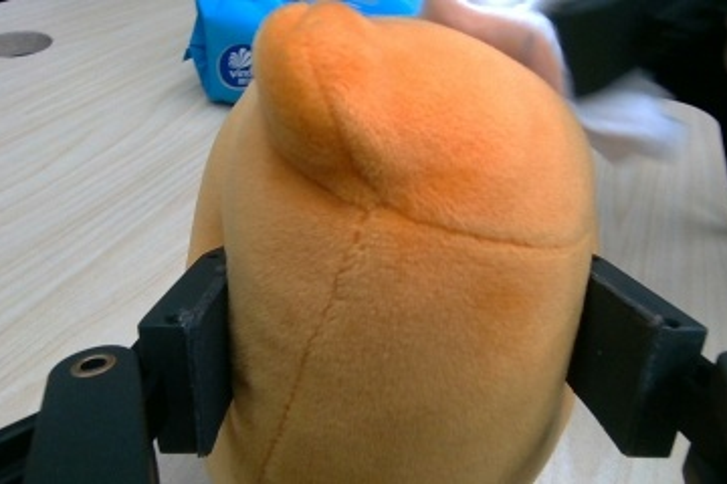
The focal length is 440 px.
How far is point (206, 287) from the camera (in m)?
0.073
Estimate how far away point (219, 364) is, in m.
0.072
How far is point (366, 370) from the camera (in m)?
0.061
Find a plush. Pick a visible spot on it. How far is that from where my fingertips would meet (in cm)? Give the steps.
Where the fingertips would meet: pixel (394, 271), depth: about 11.4 cm
Plush: pixel (396, 198), depth: about 5.8 cm
Forward = object depth - fingertip depth = 5.8 - 11.4 = -5.6 cm
Right of the fingertips: about -0.4 cm
Down from the fingertips: about -1.3 cm
Distance = sqrt(forward^2 + right^2 + down^2) = sqrt((-5.6)^2 + (-0.4)^2 + (-1.3)^2) = 5.8 cm
